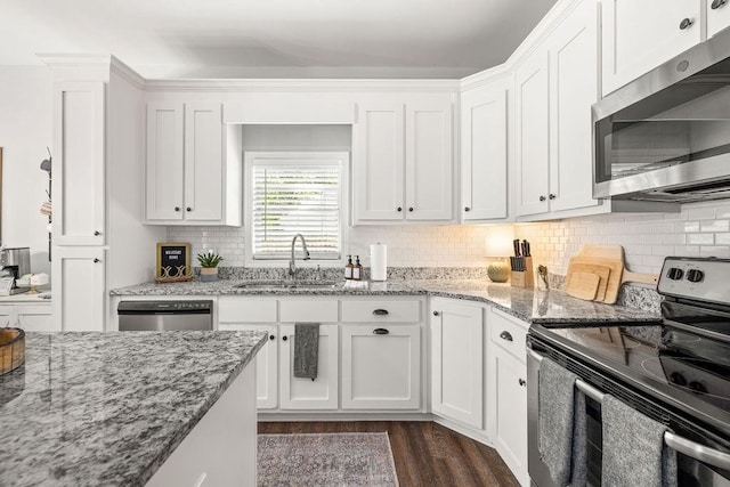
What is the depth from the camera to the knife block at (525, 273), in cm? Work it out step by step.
Opposite edges: (523, 256), (523, 288)
Real size across the view ≈ 23.0 cm
Apparent size = 288 − 256 = 32 px
Focal length ≈ 390 px
Depth = focal length × real size / apparent size = 390 × 23.0 / 32 = 280.3 cm
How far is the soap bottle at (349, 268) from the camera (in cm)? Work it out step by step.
Opposite edges: (350, 255), (348, 279)
Real size across the view ≈ 20.2 cm
Apparent size = √((350 − 348)² + (279 − 255)²) = 24 px
Depth = focal length × real size / apparent size = 390 × 20.2 / 24 = 328.2 cm
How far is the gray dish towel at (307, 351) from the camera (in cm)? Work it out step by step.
Opposite edges: (307, 323), (304, 378)
Real size across the view ≈ 37.7 cm
Apparent size = √((307 − 304)² + (378 − 323)²) = 55 px
Depth = focal length × real size / apparent size = 390 × 37.7 / 55 = 267.3 cm
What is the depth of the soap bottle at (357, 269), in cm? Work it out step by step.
Opposite edges: (357, 255), (357, 280)
Real size across the view ≈ 20.7 cm
Apparent size = 280 − 255 = 25 px
Depth = focal length × real size / apparent size = 390 × 20.7 / 25 = 322.9 cm
